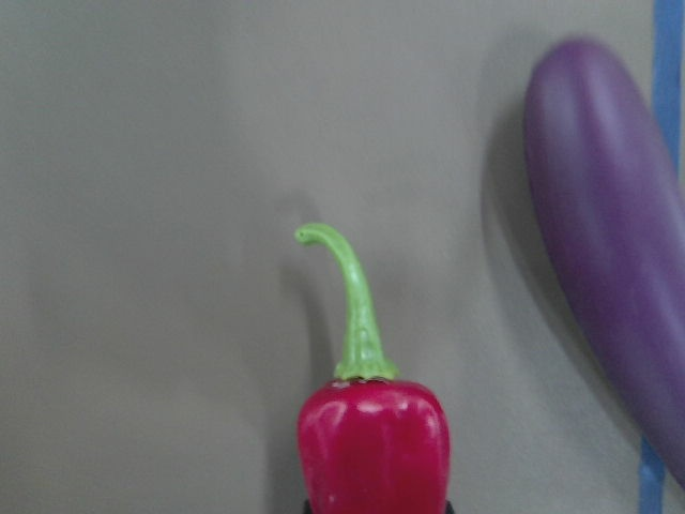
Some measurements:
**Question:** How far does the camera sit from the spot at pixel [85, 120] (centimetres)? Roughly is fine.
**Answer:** Close to 16 centimetres.

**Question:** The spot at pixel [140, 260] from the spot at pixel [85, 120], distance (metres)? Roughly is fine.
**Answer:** approx 0.05 metres

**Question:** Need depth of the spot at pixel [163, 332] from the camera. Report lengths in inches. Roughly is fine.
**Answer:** It's 7 inches away.

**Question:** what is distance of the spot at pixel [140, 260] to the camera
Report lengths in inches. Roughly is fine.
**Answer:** 7 inches.

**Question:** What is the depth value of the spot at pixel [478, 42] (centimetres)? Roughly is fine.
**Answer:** The camera is 16 centimetres from the spot at pixel [478, 42].

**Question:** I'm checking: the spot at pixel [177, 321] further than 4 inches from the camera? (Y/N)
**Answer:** Y.

